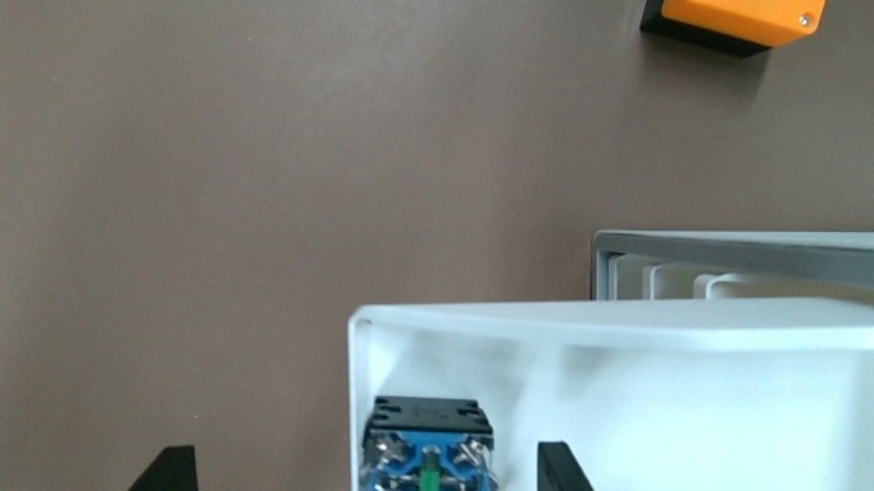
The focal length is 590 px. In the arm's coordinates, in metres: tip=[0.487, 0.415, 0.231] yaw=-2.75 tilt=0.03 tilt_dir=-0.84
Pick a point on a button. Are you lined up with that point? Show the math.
Button: at (430, 479)
Spot straight below the gripper: (367, 453)
Error right in the image ≈ 0.017 m
Error up in the image ≈ -0.001 m
Image right, in the arm's axes = (cos(yaw), sin(yaw)) = (cos(-2.75), sin(-2.75)) = (-0.924, -0.382)
Image up, in the arm's axes = (-sin(yaw), cos(yaw)) = (0.382, -0.924)
Move = error right × image right + error up × image up = 0.017 × (-0.924, -0.382) + (-0.001) × (0.382, -0.924) = (-0.016, -0.006) m
New position = tip + move = (0.487, 0.415) + (-0.016, -0.006) = (0.471, 0.409) m
Distance to move = √((-0.016)² + (-0.006)²) = 0.017 m
Lined up (within 0.02 m)? 0.017 < 0.02, so yes
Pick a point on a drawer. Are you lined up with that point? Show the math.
Drawer: at (598, 330)
Spot straight below the gripper: (367, 453)
Error right in the image ≈ 0.060 m
Error up in the image ≈ 0.038 m
Image right, in the arm's axes = (cos(yaw), sin(yaw)) = (cos(-2.75), sin(-2.75)) = (-0.924, -0.382)
Image up, in the arm's axes = (-sin(yaw), cos(yaw)) = (0.382, -0.924)
Move = error right × image right + error up × image up = 0.060 × (-0.924, -0.382) + 0.038 × (0.382, -0.924) = (-0.041, -0.058) m
New position = tip + move = (0.487, 0.415) + (-0.041, -0.058) = (0.446, 0.357) m
Distance to move = √((-0.041)² + (-0.058)²) = 0.071 m
Lined up (within 0.02 m)? 0.071 ≥ 0.02, so no
